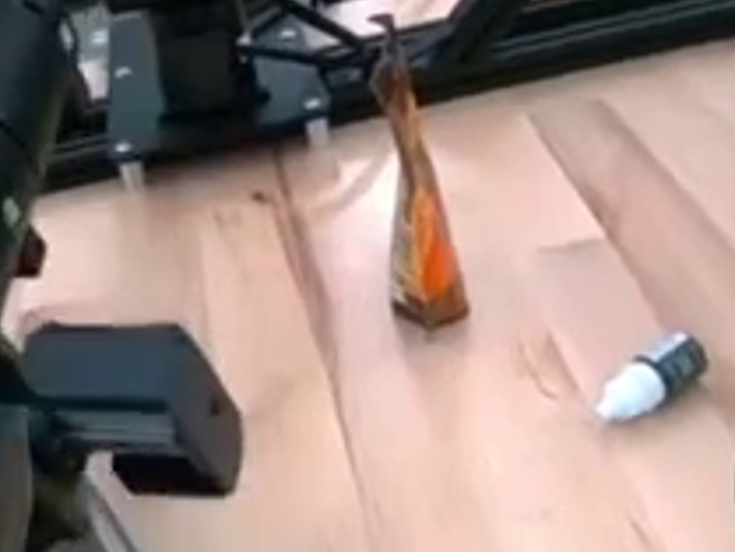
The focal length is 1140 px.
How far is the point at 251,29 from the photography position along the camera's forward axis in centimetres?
70.0

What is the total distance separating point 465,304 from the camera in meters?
0.488

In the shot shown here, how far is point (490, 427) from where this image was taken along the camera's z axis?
17.00 inches

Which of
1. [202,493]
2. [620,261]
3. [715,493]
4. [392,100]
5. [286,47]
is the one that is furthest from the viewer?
[286,47]

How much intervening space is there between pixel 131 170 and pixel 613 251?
0.269 meters

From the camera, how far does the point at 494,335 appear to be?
0.475 m

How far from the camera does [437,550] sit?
15.20 inches

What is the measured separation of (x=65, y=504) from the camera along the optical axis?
0.251m

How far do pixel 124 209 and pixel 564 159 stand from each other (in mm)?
232

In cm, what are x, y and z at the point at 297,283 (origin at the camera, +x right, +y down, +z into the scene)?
(-3.4, 0.3, 52.8)

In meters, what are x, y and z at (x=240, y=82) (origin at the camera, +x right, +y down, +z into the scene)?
(-0.073, -0.110, 0.642)

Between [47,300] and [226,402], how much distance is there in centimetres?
31.7

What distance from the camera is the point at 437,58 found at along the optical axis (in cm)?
64.6

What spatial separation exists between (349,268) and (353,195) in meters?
0.066

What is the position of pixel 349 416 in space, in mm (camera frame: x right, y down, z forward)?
(-8, 55, 448)

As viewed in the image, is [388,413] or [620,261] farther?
[620,261]

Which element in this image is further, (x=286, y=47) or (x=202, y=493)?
(x=286, y=47)

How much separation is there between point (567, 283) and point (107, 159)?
0.282 metres

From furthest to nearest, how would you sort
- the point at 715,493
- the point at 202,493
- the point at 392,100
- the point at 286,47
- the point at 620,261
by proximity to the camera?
the point at 286,47, the point at 620,261, the point at 392,100, the point at 715,493, the point at 202,493

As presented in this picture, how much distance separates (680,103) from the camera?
2.013 ft

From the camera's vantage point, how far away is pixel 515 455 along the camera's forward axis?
41.8cm

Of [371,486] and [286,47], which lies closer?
[371,486]

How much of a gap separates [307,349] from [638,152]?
0.207 m
